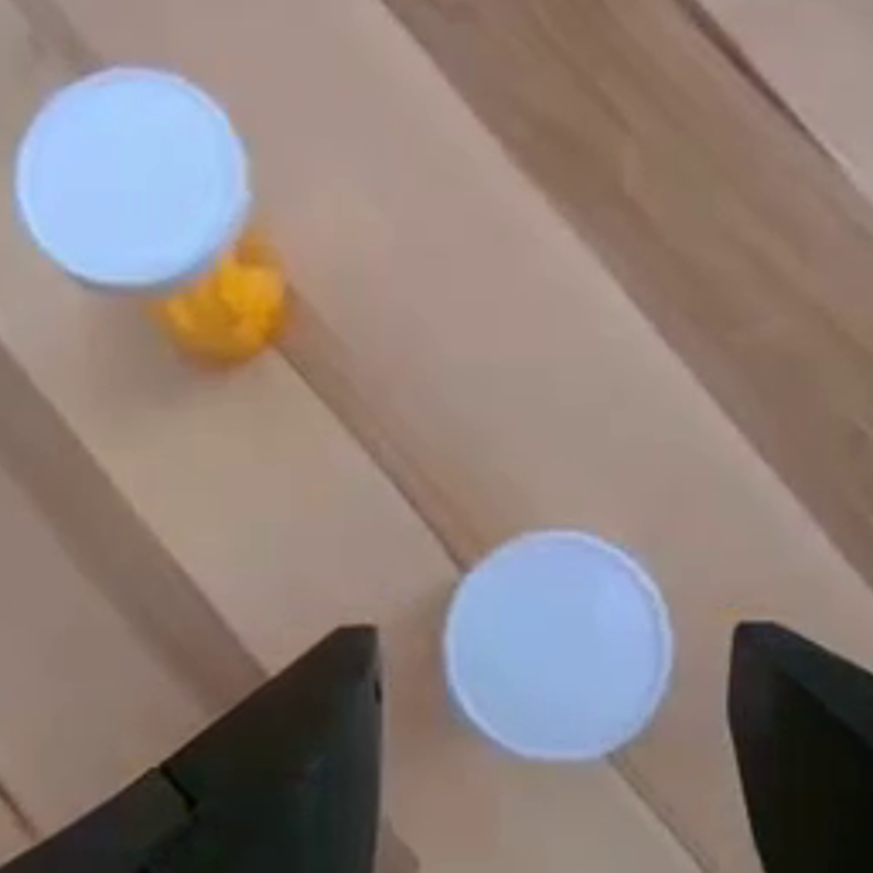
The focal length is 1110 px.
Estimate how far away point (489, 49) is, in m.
0.19
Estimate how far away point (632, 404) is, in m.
0.19
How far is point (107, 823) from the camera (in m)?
0.07
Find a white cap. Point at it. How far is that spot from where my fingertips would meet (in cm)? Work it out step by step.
Where the fingertips would meet: at (577, 665), depth ≈ 10.9 cm
White cap: at (131, 165), depth ≈ 12.8 cm
Ahead = object depth - fingertip depth = 12.8 - 10.9 = 1.9 cm
Right of the fingertips ≈ -5.0 cm
Down from the fingertips ≈ -5.5 cm
Straight-line distance = √(ahead² + right² + down²) = √(1.9² + (-5.0)² + (-5.5)²) = 7.7 cm
